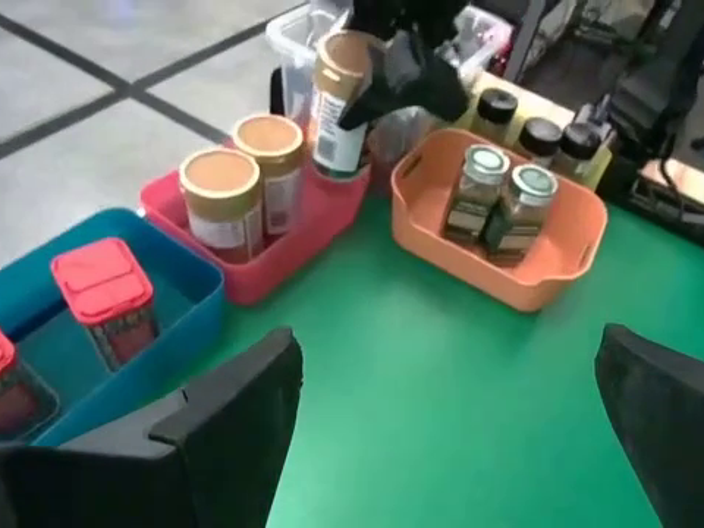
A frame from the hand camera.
Which direction, left or right, would a camera pan that heads toward the blue bin at pixel <166, 257>?
=> left
If the gripper needs to retreat from the gold lid at pixel <345, 66>, does it go right or left from the camera's viewpoint?
=> right
